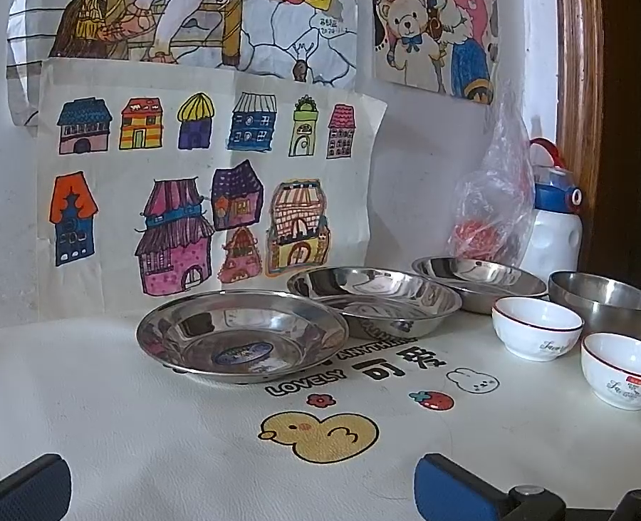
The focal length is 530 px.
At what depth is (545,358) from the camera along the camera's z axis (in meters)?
0.438

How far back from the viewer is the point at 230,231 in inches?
21.14

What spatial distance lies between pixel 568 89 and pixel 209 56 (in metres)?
0.564

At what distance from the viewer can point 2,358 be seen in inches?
13.92

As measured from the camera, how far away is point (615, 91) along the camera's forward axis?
0.735 metres

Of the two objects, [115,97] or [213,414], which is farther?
[115,97]

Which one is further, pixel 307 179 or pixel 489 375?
pixel 307 179

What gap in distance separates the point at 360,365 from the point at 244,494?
182mm

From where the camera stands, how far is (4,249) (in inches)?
15.83

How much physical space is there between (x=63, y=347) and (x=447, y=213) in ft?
1.787

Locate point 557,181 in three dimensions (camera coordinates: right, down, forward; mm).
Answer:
(331, -116, 687)

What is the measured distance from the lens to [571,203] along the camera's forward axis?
0.676 meters

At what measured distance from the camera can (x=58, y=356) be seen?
1.224 ft

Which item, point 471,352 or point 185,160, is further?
point 185,160

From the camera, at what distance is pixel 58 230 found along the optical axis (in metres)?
0.430

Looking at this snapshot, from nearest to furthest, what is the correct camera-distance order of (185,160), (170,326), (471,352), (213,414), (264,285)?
(213,414) < (170,326) < (471,352) < (185,160) < (264,285)

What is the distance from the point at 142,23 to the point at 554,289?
0.468 metres

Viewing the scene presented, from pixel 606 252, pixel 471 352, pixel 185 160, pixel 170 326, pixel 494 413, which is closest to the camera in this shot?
pixel 494 413

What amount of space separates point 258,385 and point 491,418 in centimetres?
16.6

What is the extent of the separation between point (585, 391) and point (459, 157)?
0.429 metres

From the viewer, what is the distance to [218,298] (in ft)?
1.497

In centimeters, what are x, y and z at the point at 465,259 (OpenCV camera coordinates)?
(17.9, -0.4, 64.4)

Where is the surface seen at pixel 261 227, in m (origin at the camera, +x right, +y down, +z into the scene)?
(-0.061, -0.035, 0.561)
